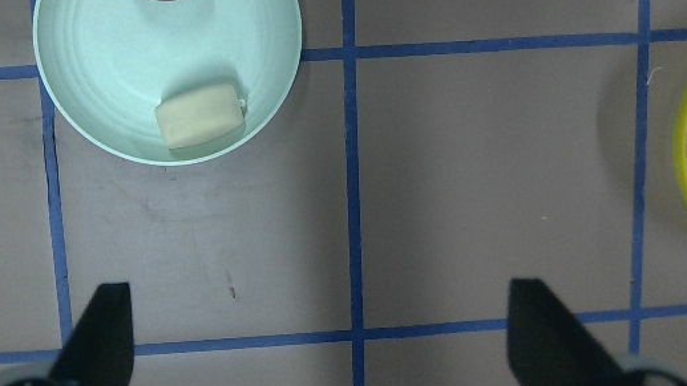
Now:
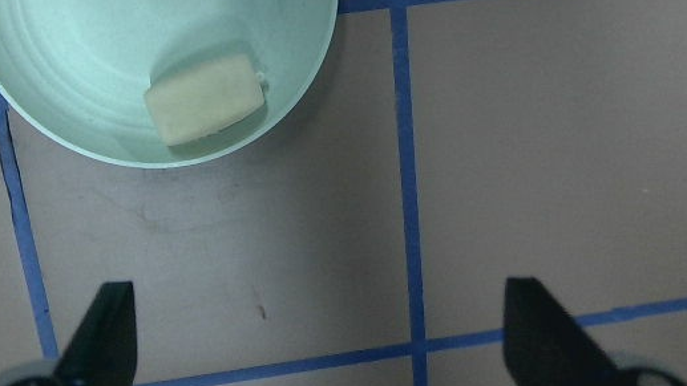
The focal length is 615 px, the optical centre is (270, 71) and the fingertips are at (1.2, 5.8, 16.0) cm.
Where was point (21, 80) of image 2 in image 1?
[67, 93]
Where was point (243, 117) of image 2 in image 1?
[226, 131]
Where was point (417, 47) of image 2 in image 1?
[363, 90]
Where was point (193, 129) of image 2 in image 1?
[189, 136]
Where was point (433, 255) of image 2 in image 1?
[372, 257]
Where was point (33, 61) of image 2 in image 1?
[77, 80]
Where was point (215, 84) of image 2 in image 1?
[207, 104]
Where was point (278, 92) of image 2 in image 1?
[254, 115]
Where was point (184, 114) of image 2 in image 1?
[182, 125]
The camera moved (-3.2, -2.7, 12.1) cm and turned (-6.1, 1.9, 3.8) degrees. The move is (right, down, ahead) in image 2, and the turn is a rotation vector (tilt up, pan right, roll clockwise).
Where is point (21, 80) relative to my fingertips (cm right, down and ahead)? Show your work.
Match in image 1: (67, 93)
Lens distortion: small
Corrected for the turn = (67, 93) rotated by (6.1, -1.9, -3.8) degrees = (44, 42)
Parallax in y = 42 - 80 = -38 px
Pixels from centre = 42 - 71 = -29 px
Depth = (focal length × move down - pixels from centre × move ahead) / parallax = (615 × (-2.7) - (-29) × 12.1) / (-38) = (-1660.5 - (-350.9)) / (-38) = -1309.6 / (-38) = 34.5 cm
Right of the camera = (x - centre x) × depth / focal length = (21 - 270) × 34.5 / 615 = -14.0 cm
Down from the camera = (y - centre y) × depth / focal length = (80 - 71) × 34.5 / 615 = 0.5 cm
Offset = (right, down, depth) - fingertips = (-14.0, 0.5, 34.5) - (1.2, 5.8, 16.0) = (-15.2, -5.3, 18.5) cm
Would the fingertips close on that exact spot? no
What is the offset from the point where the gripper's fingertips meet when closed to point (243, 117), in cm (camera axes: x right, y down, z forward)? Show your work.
Match in image 1: (226, 131)
Lens distortion: small
Corrected for the turn = (226, 131) rotated by (6.1, -1.9, -3.8) degrees = (208, 69)
Parallax in y = 69 - 117 = -48 px
Pixels from centre = 69 - 71 = -2 px
Depth = (focal length × move down - pixels from centre × move ahead) / parallax = (615 × (-2.7) - (-2) × 12.1) / (-48) = (-1660.5 - (-24.2)) / (-48) = -1636.3 / (-48) = 34.1 cm
Right of the camera = (x - centre x) × depth / focal length = (243 - 270) × 34.1 / 615 = -1.5 cm
Down from the camera = (y - centre y) × depth / focal length = (117 - 71) × 34.1 / 615 = 2.6 cm
Offset = (right, down, depth) - fingertips = (-1.5, 2.6, 34.1) - (1.2, 5.8, 16.0) = (-2.7, -3.2, 18.1) cm
Would the fingertips close on that exact spot? no
